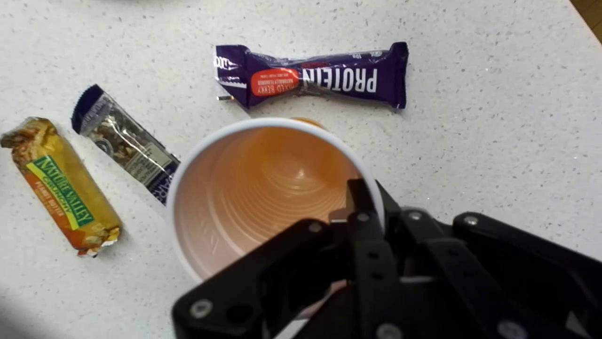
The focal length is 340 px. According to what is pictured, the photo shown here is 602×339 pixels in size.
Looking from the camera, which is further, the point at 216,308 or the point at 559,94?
the point at 559,94

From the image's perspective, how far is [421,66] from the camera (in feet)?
0.89

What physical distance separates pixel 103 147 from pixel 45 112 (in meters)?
0.07

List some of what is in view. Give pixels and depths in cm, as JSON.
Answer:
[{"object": "yellow granola bar", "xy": [68, 189], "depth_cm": 28.9}, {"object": "purple protein bar", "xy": [328, 84], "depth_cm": 25.1}, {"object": "dark-wrapped bar", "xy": [127, 138], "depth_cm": 28.6}]

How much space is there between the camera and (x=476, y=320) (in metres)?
0.07

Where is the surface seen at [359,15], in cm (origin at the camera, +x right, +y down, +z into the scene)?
(4.2, -11.5, 26.4)

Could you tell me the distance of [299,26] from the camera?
0.880ft

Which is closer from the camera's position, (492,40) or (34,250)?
(492,40)

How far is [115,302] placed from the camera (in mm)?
349

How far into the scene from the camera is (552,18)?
257 mm

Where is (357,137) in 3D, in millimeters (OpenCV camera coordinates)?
(45, -24, 290)

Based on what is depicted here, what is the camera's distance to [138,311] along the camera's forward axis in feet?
1.15

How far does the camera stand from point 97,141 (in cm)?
28.5

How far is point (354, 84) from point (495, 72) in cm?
11.5

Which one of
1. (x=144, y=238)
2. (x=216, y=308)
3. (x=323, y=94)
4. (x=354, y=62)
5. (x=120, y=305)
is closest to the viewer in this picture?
(x=216, y=308)

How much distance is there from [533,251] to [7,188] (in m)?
0.41

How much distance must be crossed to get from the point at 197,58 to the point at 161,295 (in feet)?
0.77

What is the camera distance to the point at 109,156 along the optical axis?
0.29 m
